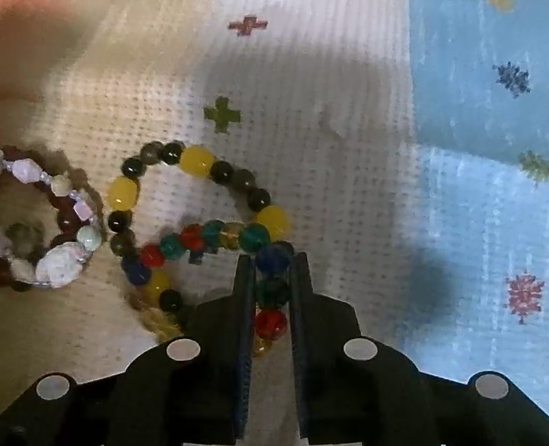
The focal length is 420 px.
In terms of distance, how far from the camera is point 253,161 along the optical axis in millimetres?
172

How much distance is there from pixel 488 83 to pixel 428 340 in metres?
0.129

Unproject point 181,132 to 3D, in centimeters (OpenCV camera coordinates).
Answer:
(-4.0, -3.9, 17.7)

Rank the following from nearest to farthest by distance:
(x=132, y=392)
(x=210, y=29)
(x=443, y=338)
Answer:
(x=132, y=392), (x=443, y=338), (x=210, y=29)

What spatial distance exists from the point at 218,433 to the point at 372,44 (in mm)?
184

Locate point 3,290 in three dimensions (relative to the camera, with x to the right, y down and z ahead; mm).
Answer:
(-121, 34, 160)

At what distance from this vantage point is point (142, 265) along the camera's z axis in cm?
16.3

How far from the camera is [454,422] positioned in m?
0.067

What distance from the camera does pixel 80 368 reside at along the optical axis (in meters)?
0.152

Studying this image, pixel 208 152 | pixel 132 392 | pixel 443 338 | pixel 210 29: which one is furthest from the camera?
pixel 210 29

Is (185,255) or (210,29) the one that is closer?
(185,255)

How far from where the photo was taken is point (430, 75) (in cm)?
18.6

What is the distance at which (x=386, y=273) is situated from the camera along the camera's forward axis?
0.156 meters

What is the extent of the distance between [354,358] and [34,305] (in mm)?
143

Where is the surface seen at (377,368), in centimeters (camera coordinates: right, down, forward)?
(1.9, 2.8, 7.6)

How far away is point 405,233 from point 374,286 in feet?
0.079

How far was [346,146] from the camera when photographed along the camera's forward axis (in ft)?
0.550

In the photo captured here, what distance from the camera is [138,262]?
6.45 inches

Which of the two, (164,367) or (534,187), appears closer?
(164,367)

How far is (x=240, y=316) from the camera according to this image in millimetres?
94

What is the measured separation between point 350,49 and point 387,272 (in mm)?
107

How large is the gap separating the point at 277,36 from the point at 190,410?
17.4 cm

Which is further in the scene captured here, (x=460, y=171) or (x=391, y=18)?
(x=391, y=18)
